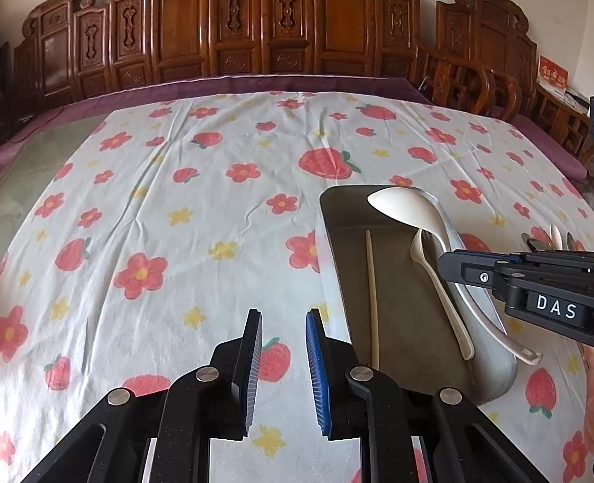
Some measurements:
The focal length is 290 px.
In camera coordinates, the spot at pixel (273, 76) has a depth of 103 centimetres.
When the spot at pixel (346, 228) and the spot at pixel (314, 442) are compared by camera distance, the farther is the spot at pixel (346, 228).
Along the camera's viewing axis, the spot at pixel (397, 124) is 51 centimetres out.
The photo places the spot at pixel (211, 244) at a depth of 28 centimetres.
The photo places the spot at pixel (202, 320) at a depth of 23 centimetres.
